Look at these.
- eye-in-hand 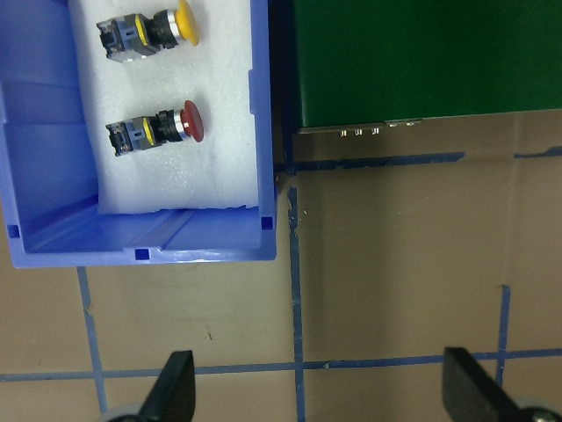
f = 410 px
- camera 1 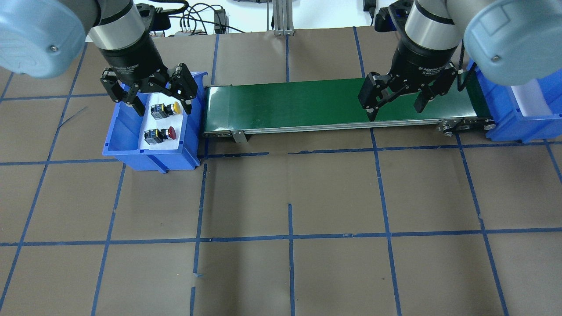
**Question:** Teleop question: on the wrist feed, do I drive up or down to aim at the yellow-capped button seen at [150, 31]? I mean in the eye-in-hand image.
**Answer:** up

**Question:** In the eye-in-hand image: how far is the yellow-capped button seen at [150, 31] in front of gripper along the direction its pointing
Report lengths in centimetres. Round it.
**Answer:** 21 cm

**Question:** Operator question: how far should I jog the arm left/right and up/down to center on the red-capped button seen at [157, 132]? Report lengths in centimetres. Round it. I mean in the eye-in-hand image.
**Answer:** left by 13 cm; up by 11 cm

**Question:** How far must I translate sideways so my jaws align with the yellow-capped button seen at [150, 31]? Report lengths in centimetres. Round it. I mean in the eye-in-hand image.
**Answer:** left by 13 cm

